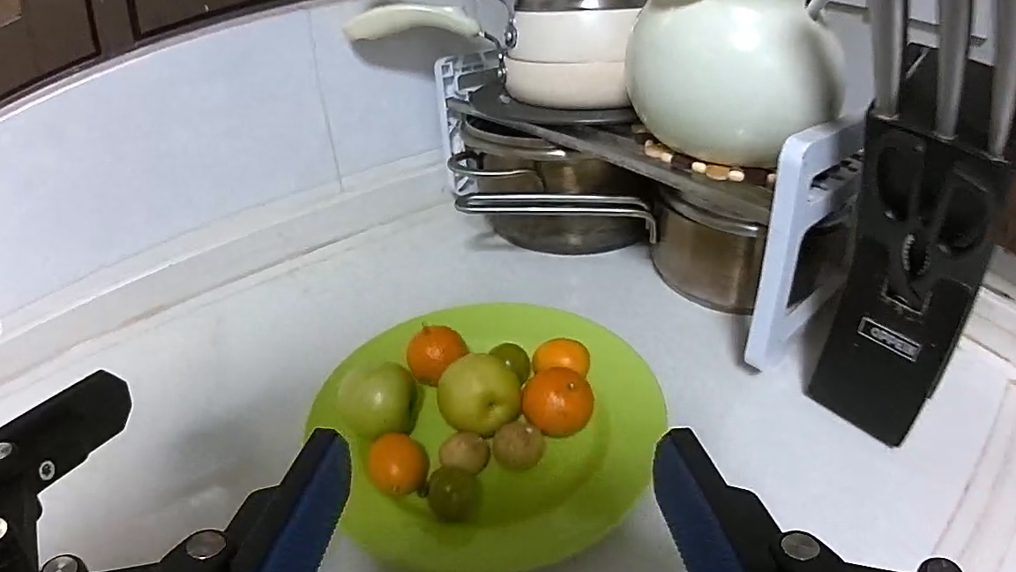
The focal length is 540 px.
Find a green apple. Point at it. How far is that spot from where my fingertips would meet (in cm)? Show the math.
Where the fingertips would meet: at (507, 436), depth: about 12.9 cm
Green apple: at (476, 391), depth: about 30.3 cm
Ahead = object depth - fingertip depth = 30.3 - 12.9 = 17.4 cm
Right of the fingertips: about -1.6 cm
Down from the fingertips: about 2.3 cm
Total distance = sqrt(ahead^2 + right^2 + down^2) = sqrt(17.4^2 + (-1.6)^2 + 2.3^2) = 17.6 cm
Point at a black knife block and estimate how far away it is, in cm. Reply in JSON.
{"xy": [932, 196], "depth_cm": 19.7}
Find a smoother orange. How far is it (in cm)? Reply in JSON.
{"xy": [432, 348], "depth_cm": 34.6}
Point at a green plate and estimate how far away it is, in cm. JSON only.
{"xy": [540, 515], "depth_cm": 26.6}
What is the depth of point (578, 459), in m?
0.301
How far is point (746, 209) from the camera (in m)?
0.297
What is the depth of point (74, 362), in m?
0.412
